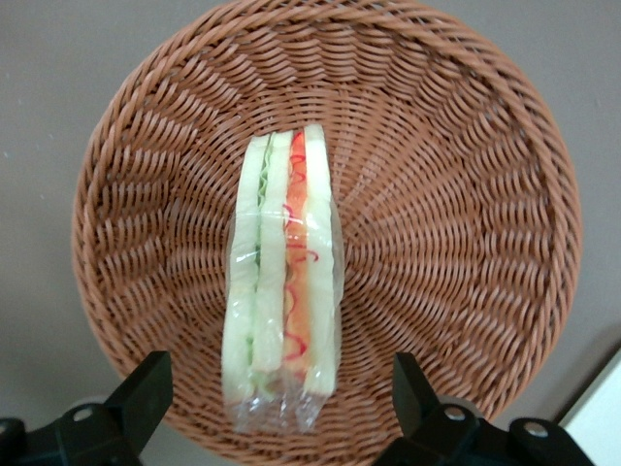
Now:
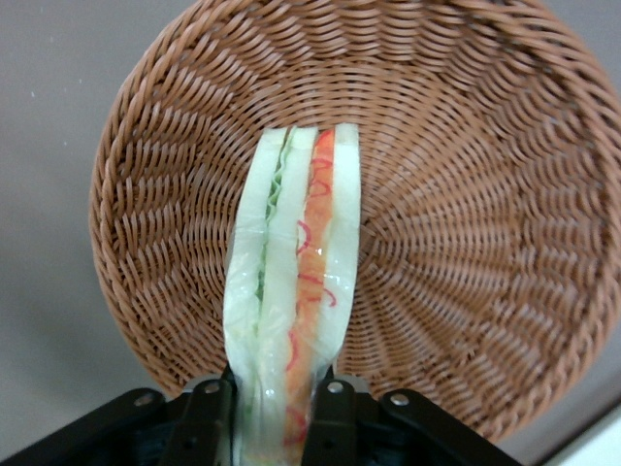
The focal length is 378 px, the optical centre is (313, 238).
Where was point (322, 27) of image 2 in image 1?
[270, 60]
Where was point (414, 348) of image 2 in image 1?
[402, 344]
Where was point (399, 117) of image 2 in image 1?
[352, 131]
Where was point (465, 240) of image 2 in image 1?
[431, 235]
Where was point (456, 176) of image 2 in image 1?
[413, 177]
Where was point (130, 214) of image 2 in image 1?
[113, 254]
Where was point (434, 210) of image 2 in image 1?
[397, 211]
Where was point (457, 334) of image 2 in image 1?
[439, 325]
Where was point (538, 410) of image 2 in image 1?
[521, 383]
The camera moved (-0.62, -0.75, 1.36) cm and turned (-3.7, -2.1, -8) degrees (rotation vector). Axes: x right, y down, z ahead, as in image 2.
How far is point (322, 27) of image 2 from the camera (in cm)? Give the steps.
In image 1: (270, 60)
Lens distortion: small
Without the rotation = (270, 60) rotated by (3.7, 2.1, 8) degrees = (310, 26)
Shift in x = 310 - 322 = -12 px
Pixels from centre = 310 - 313 = -3 px
Depth = (focal length * move right - pixels from centre * move ahead) / shift = (378 * (-0.62) - (-3) * 1.36) / (-12) = (-234.36 - (-4.08)) / (-12) = -230.28 / (-12) = 19.2 cm
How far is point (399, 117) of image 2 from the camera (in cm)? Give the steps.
In image 1: (352, 131)
Lens distortion: small
Without the rotation = (352, 131) rotated by (3.7, 2.1, 8) degrees = (384, 111)
Shift in x = 384 - 399 = -15 px
Pixels from centre = 384 - 313 = 71 px
Depth = (focal length * move right - pixels from centre * move ahead) / shift = (378 * (-0.62) - 71 * 1.36) / (-15) = (-234.36 - 96.56) / (-15) = -330.92 / (-15) = 22.1 cm
